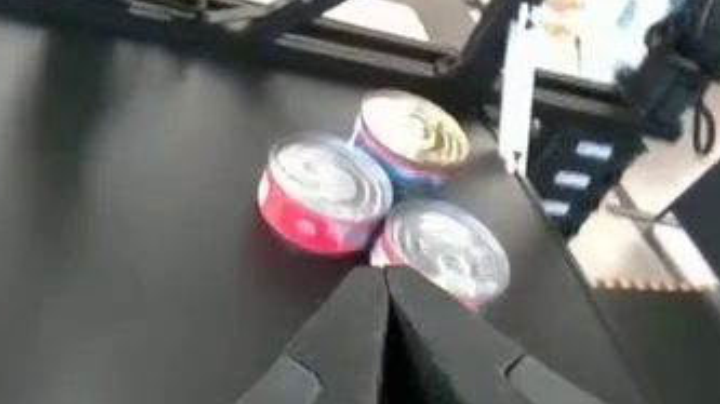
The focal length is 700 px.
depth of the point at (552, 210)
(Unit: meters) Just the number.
0.806
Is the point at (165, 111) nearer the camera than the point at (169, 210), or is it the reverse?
point at (169, 210)
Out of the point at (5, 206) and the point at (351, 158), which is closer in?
point at (5, 206)
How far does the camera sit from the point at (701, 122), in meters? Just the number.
0.806
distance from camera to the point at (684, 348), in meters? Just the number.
1.847
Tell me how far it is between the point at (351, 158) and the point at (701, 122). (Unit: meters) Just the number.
0.512
